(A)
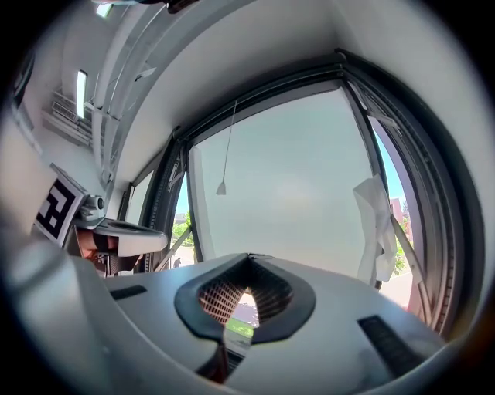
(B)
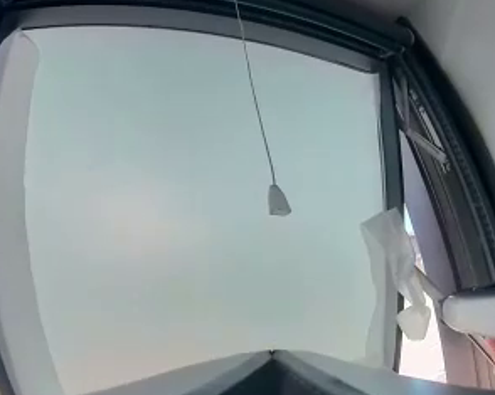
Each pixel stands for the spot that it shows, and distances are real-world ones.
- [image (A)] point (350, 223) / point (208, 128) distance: 67.6 centimetres.
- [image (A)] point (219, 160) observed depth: 53.5 centimetres.
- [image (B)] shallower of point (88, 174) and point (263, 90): Point (88, 174).
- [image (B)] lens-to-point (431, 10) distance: 43.1 centimetres.
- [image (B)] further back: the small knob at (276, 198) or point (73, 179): The small knob at (276, 198).
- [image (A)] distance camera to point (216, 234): 54.2 centimetres.
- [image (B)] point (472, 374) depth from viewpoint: 32.2 centimetres.
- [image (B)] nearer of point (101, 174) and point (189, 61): Point (101, 174).
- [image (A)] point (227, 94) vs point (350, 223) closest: Point (350, 223).
